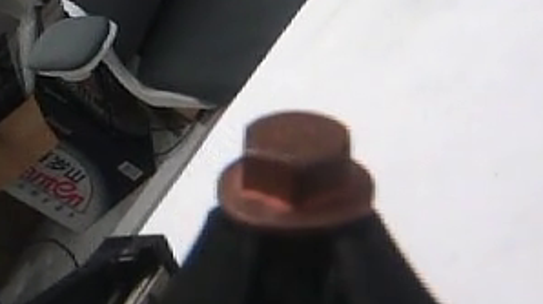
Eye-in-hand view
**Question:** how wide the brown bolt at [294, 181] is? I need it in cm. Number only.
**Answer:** 1.8

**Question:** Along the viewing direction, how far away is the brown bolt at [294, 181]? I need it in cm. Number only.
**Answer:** 10.7

